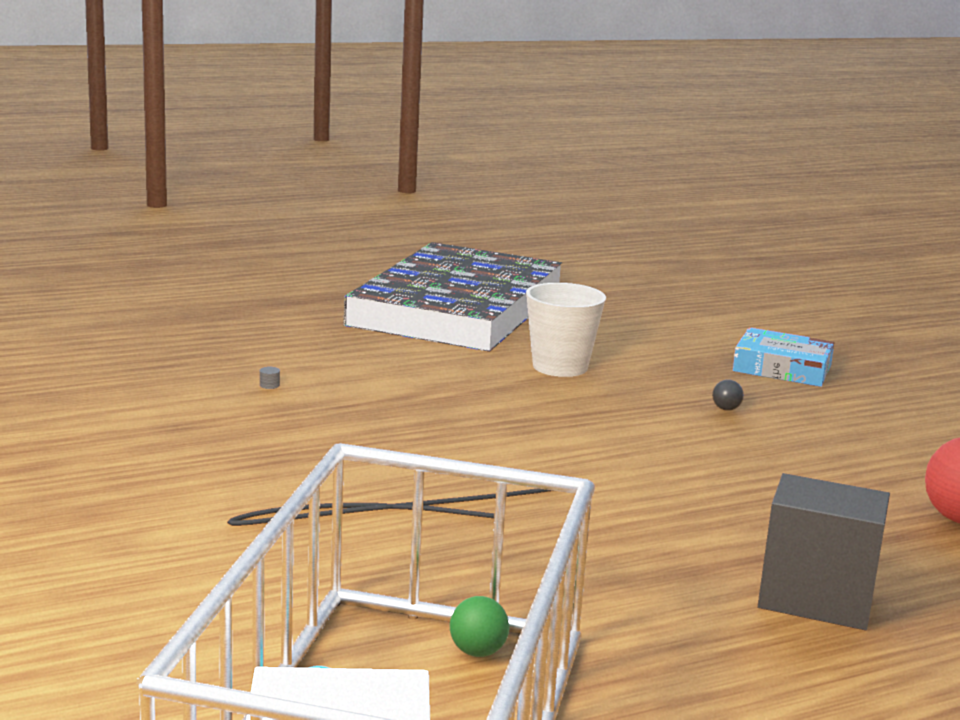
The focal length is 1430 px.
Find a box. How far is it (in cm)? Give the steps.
Location: (823, 550)
Edges: (810, 618), (833, 482)
Size in pixels = sqrt((833 - 810)**2 + (618 - 482)**2) = 138 px
Physical size ~ 9.8 cm
Depth = focal length * physical size / size in pixels = 1430 * 9.8 / 138 = 101.6 cm
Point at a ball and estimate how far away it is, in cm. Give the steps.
Location: (479, 626)
Edges: (458, 605), (500, 647)
Size in pixels = sqrt((500 - 458)**2 + (647 - 605)**2) = 59 px
Physical size ~ 3.9 cm
Depth = focal length * physical size / size in pixels = 1430 * 3.9 / 59 = 94.5 cm
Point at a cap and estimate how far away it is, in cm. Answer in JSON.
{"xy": [269, 377], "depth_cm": 137.5}
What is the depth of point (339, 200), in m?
2.091
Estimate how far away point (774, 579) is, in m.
1.021
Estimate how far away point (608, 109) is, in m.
2.928
